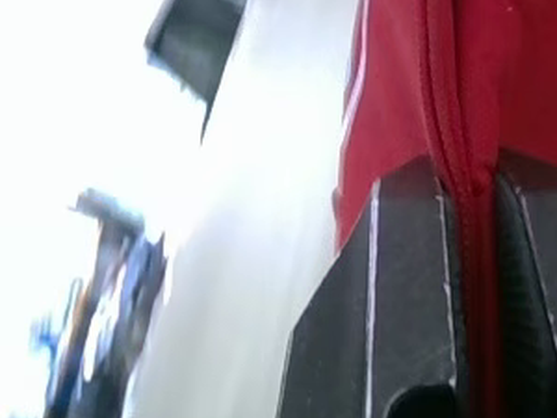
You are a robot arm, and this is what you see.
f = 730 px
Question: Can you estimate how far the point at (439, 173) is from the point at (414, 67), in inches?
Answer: 0.6

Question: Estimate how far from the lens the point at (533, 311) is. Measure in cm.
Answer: 6.2

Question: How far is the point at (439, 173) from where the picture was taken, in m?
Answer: 0.075

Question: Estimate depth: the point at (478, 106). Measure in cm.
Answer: 8.0

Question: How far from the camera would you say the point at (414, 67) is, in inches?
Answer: 3.3

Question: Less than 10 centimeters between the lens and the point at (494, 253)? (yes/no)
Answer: Yes.

